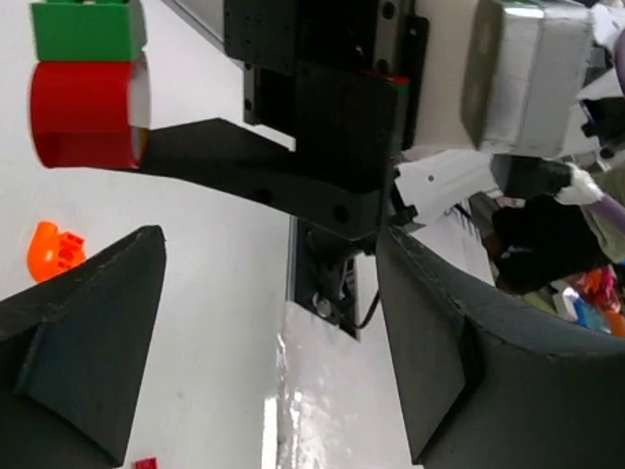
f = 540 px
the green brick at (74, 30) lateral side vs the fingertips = left
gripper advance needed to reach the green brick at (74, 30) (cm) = 6.9
